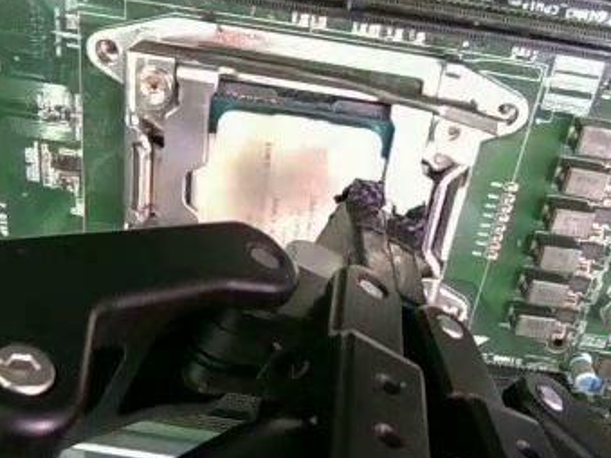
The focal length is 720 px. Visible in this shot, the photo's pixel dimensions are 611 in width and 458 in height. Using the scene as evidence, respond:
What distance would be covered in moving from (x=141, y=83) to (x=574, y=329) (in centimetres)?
13.0

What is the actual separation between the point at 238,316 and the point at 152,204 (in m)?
0.082

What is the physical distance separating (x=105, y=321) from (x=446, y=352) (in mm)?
55

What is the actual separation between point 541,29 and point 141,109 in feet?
0.302

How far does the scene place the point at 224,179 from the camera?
0.174 metres

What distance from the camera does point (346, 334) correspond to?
0.100m

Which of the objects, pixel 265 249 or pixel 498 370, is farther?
pixel 498 370

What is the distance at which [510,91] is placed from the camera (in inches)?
6.56

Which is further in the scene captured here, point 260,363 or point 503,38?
point 503,38

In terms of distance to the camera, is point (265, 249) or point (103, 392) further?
point (265, 249)

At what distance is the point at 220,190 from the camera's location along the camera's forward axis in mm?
176

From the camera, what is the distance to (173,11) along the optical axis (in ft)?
0.539

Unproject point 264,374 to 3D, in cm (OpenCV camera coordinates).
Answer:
(-0.6, 2.3, 10.9)

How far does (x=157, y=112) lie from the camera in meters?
0.172

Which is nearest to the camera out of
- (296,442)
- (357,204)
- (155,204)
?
(296,442)

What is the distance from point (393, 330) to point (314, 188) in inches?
2.76

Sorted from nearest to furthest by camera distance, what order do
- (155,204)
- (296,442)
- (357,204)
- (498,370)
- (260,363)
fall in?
(296,442) → (260,363) → (357,204) → (155,204) → (498,370)

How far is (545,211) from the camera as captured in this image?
179 mm

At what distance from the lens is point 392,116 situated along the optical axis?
0.543ft

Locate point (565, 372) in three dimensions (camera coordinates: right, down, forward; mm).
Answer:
(74, 41, 201)

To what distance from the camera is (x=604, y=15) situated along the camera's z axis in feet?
0.514

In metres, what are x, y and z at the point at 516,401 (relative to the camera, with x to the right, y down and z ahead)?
(0.034, 0.028, 0.114)

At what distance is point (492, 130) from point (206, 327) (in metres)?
0.095
